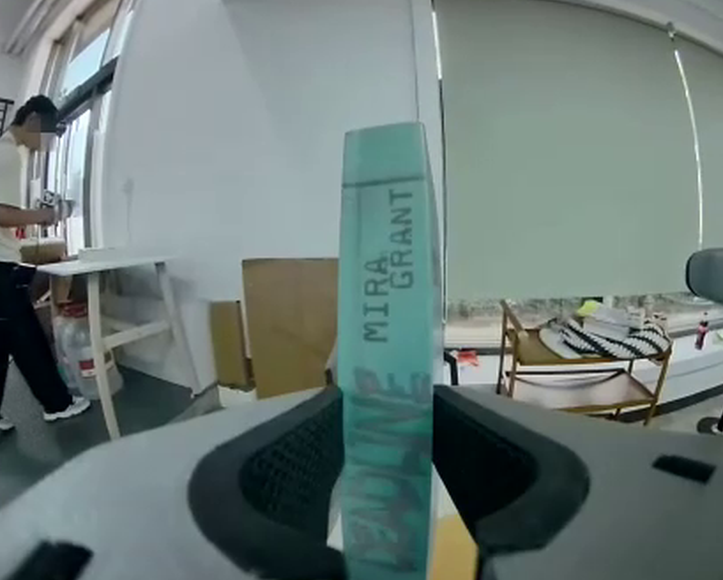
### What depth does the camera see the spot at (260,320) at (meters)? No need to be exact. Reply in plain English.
The camera is 1.3 metres from the spot at (260,320).

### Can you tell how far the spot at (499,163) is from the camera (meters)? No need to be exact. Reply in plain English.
1.1 metres, roughly.

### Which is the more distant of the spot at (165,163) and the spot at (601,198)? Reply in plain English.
The spot at (165,163) is further.

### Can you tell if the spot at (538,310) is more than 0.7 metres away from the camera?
Yes

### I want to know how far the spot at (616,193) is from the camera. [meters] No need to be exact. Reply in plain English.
The camera is 1.0 metres from the spot at (616,193).

